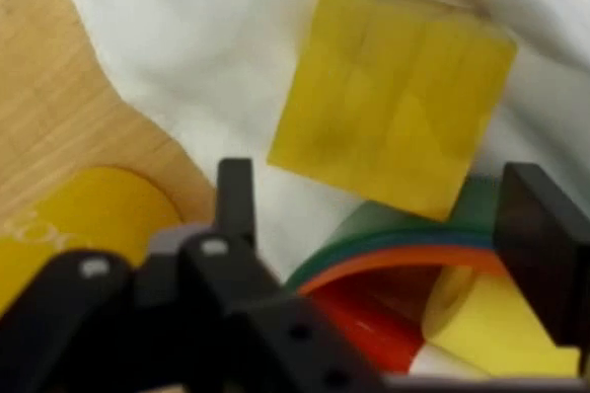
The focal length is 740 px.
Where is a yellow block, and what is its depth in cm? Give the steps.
Position in the image: (402, 68)
Edge pixels: (298, 66), (485, 127)
Size in the image = sqrt((485 - 298)^2 + (127 - 66)^2) = 197 px
True size ≈ 4.9 cm
Depth = focal length * true size / size in the image = 740 * 4.9 / 197 = 18.4 cm
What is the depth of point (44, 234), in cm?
23.4
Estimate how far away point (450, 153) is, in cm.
18.6
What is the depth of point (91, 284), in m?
0.109
